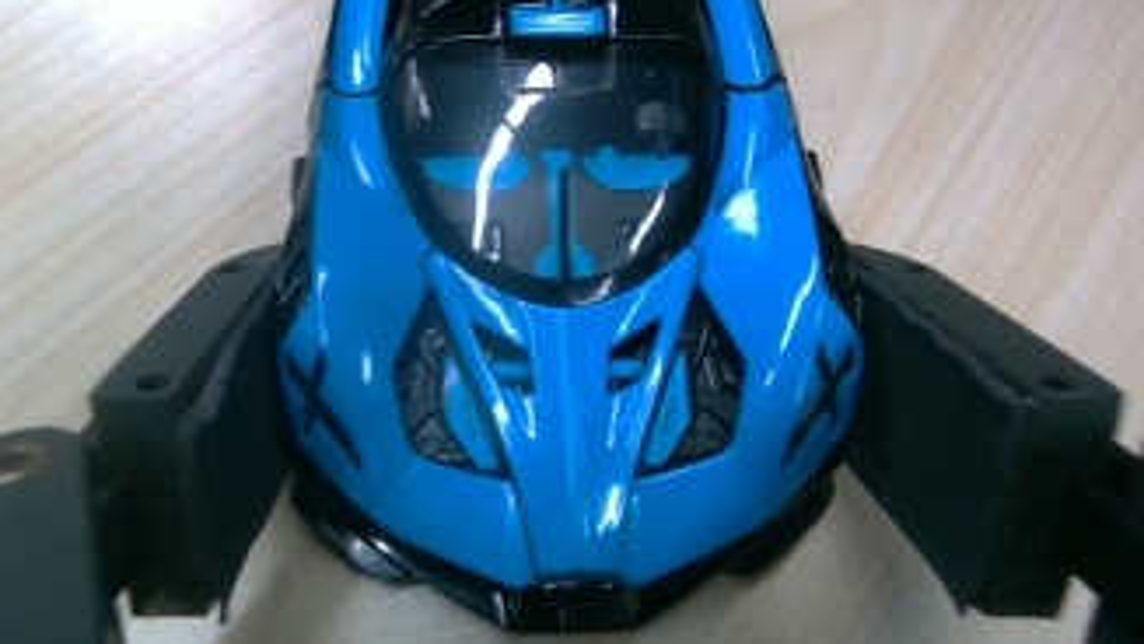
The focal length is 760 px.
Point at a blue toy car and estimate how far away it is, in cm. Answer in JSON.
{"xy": [572, 351], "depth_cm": 7.7}
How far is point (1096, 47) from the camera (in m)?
0.140
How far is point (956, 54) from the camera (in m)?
0.139
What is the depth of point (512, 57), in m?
0.086
